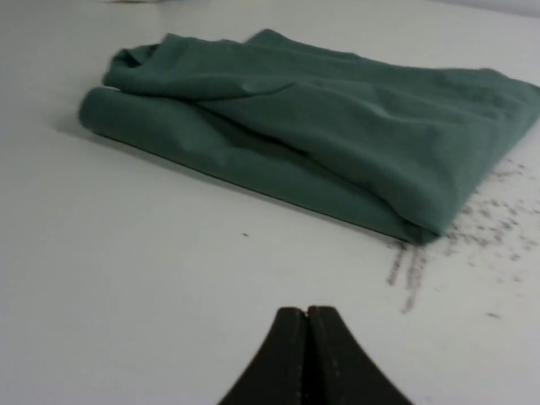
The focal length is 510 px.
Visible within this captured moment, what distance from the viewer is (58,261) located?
30.4cm

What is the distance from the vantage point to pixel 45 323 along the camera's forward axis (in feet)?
0.872

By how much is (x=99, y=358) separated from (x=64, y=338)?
2.5cm

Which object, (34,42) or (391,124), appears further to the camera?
(34,42)

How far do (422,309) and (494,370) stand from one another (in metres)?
0.043

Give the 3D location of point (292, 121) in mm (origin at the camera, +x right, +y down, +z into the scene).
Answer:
(14, -50, 313)

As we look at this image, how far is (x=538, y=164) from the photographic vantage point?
1.106 feet

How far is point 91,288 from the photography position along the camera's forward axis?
0.927ft

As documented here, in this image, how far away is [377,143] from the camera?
0.278 metres

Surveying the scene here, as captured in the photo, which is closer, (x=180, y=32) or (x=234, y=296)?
(x=234, y=296)

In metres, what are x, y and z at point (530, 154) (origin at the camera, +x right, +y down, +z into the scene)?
(0.180, -0.033, 0.347)

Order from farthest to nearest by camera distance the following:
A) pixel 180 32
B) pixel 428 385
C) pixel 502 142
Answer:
1. pixel 180 32
2. pixel 502 142
3. pixel 428 385

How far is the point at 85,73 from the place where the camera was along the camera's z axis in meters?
0.536

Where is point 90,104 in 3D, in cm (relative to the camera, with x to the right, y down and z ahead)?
(-14.0, -7.6, 40.8)

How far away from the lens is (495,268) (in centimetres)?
26.6

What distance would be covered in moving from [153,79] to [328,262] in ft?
0.750

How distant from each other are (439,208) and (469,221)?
2.19 inches

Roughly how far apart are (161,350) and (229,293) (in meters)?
0.046

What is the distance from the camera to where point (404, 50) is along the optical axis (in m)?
0.514

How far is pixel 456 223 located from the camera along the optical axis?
11.64 inches

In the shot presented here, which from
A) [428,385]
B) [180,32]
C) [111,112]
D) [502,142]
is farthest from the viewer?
[180,32]

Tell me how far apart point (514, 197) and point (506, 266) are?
64mm

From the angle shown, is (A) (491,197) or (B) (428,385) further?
(A) (491,197)
